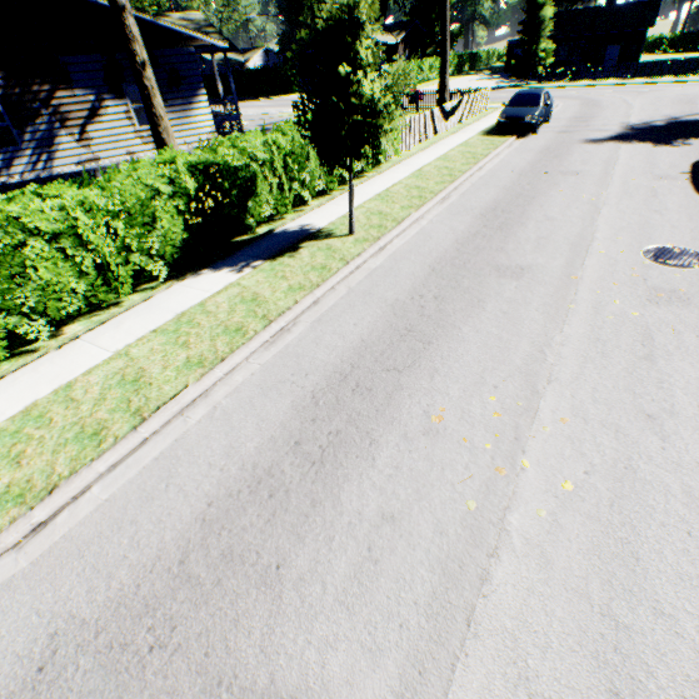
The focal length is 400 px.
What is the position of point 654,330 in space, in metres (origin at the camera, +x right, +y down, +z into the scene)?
(4.78, -0.29, 6.09)

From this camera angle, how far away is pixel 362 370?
19.8ft

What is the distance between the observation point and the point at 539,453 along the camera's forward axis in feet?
14.7

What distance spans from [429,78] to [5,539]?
2439 inches

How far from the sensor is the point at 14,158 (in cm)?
1522

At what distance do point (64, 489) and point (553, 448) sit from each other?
18.5 ft

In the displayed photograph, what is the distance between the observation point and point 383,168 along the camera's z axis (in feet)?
53.7

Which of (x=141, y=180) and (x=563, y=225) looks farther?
(x=563, y=225)

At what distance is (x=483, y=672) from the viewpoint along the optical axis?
2962 millimetres

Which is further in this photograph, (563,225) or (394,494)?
(563,225)

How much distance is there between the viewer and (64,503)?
463cm

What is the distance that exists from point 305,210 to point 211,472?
9.47 meters

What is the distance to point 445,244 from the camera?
9584mm

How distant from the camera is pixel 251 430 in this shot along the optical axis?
528 centimetres

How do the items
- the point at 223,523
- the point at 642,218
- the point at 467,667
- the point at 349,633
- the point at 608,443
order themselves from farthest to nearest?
the point at 642,218, the point at 608,443, the point at 223,523, the point at 349,633, the point at 467,667

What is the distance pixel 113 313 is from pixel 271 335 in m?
3.51

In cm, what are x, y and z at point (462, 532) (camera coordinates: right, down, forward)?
(111, 180, 386)

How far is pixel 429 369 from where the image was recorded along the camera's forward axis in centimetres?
589

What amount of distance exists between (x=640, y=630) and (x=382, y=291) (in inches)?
244

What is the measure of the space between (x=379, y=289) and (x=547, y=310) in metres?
3.13

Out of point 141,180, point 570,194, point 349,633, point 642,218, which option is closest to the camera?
point 349,633

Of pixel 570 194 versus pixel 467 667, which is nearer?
pixel 467 667

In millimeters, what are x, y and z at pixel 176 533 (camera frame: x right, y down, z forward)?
(-1790, 1918, 4199)
